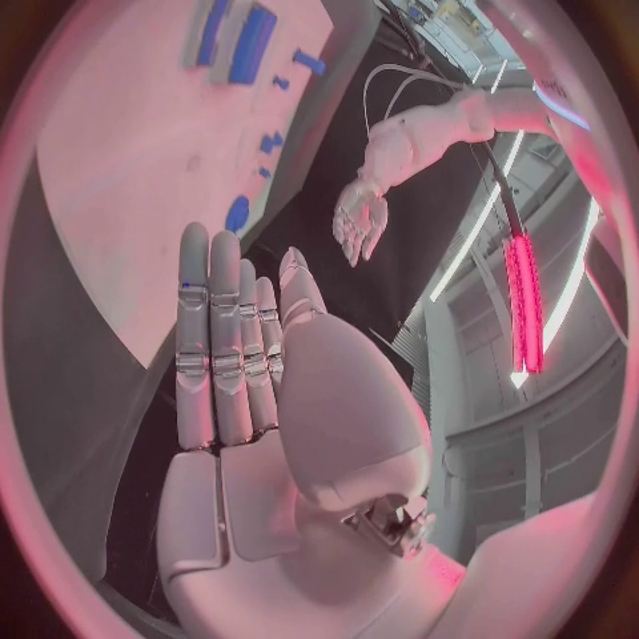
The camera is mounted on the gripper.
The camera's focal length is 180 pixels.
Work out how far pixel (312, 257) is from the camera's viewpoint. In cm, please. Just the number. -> 102.4
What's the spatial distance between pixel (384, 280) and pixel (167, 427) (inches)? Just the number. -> 50.7
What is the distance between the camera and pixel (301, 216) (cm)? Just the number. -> 88.8
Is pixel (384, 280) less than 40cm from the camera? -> No.
